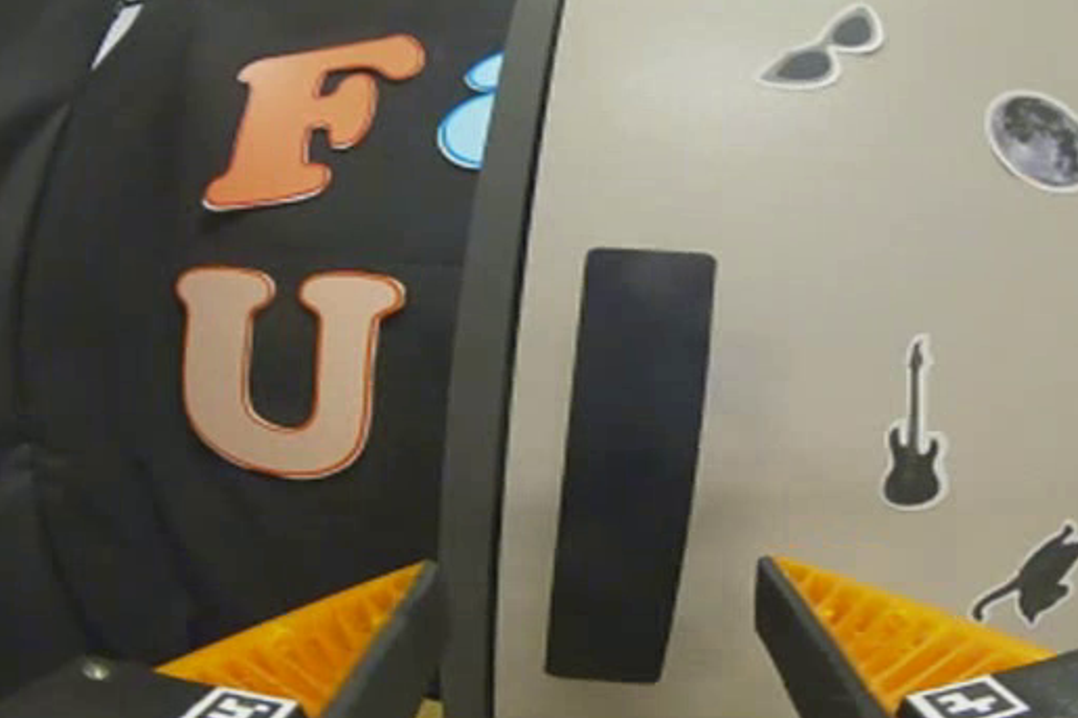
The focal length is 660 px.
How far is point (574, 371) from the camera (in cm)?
19.3
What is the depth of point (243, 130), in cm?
78.2
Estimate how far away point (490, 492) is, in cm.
18.7
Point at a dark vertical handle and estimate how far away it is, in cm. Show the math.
Position in the image: (647, 289)
Edge pixels: (566, 459), (695, 472)
Apparent size = sqrt((695 - 566)**2 + (472 - 459)**2) = 130 px
Physical size ~ 3.8 cm
Depth = focal length * physical size / apparent size = 660 * 3.8 / 130 = 19.3 cm
